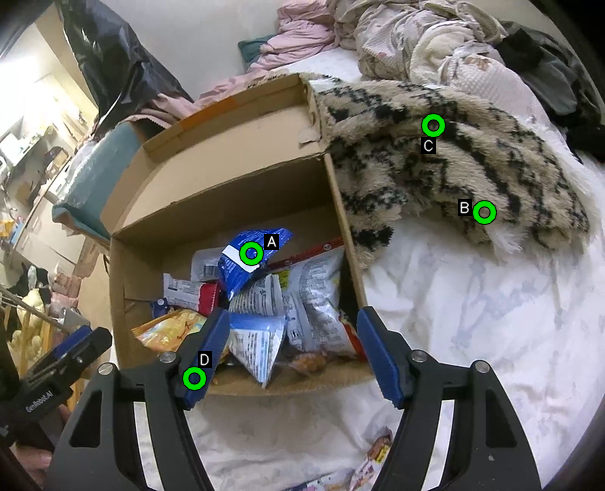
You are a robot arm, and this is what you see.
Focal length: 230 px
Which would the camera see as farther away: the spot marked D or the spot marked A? The spot marked A
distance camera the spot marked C 7 inches
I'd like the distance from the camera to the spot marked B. 7 inches
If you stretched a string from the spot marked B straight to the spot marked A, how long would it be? 9 inches
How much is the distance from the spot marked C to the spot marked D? 11 inches
